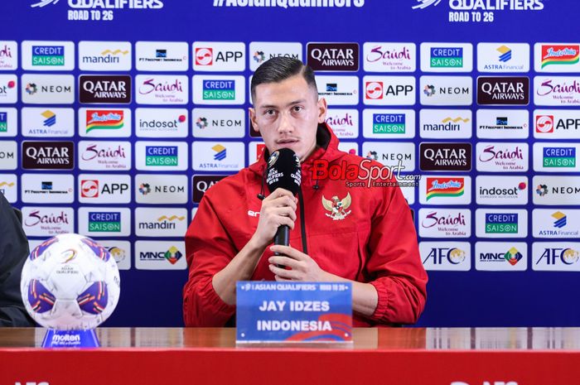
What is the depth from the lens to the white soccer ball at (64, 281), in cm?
688.9
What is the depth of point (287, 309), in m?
6.907
